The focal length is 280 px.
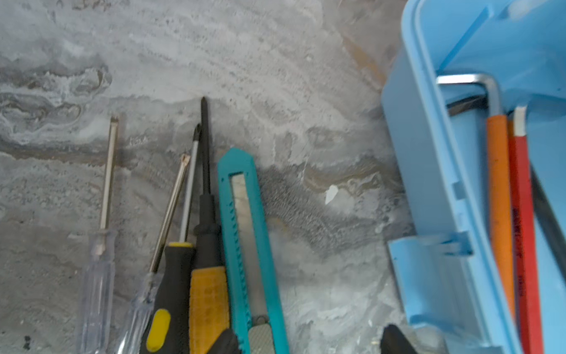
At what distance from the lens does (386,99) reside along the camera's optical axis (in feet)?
0.60

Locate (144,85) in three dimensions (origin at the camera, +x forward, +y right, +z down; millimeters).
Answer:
(211, -97, -60)

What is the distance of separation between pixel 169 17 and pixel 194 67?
4.4 cm

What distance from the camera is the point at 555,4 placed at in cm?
14.4

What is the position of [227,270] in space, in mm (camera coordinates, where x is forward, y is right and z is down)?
(174, -33, 53)

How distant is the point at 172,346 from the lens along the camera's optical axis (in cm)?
15.3

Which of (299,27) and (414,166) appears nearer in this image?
(414,166)

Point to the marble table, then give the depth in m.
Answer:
(45, 183), 0.202 m

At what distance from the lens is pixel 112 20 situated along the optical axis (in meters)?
0.22

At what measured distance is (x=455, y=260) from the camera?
0.11 metres

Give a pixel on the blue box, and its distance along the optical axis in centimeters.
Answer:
(429,192), 14.1 centimeters

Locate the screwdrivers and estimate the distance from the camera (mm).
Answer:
(171, 293), 166 mm

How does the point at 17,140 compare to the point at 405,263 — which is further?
the point at 17,140

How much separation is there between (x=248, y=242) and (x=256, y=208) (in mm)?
20

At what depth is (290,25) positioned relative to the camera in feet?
0.70

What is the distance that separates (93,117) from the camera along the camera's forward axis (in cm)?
20.9

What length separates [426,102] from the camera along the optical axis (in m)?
0.12

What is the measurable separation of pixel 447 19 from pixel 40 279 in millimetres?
281

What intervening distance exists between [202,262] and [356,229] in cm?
9.7
